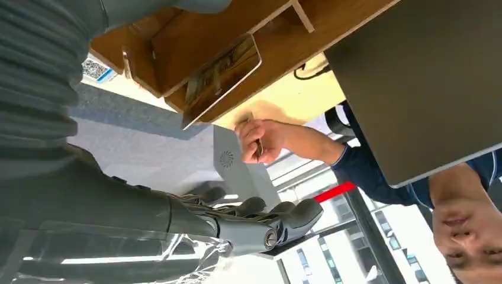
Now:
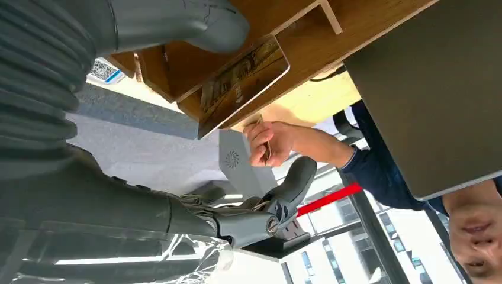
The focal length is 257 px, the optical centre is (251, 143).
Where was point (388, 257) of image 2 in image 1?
[384, 255]
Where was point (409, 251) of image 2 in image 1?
[405, 249]
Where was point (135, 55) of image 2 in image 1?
[124, 53]
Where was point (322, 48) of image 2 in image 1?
[297, 46]
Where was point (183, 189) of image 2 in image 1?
[179, 189]
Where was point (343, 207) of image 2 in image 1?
[338, 206]
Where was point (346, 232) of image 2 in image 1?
[341, 230]
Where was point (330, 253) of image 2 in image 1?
[326, 252]
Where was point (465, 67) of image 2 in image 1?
[436, 63]
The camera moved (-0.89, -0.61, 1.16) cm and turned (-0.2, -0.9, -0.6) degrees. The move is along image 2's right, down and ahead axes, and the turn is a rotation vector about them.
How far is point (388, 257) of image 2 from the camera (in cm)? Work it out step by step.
In image 1: (384, 255)
Lens distortion: small
With the camera's turn undone = (384, 255) rotated by (0.2, 0.9, 0.6) degrees = (388, 256)
Shift in y = 256 - 257 = -1 px, too small to triangulate
Depth ~ 293.7 cm
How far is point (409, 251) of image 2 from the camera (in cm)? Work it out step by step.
In image 1: (405, 249)
Lens distortion: small
With the camera's turn undone = (405, 249) rotated by (0.2, 0.9, 0.6) degrees = (409, 251)
Shift in x = 409 - 409 = 0 px, too small to triangulate
Depth ~ 290.1 cm
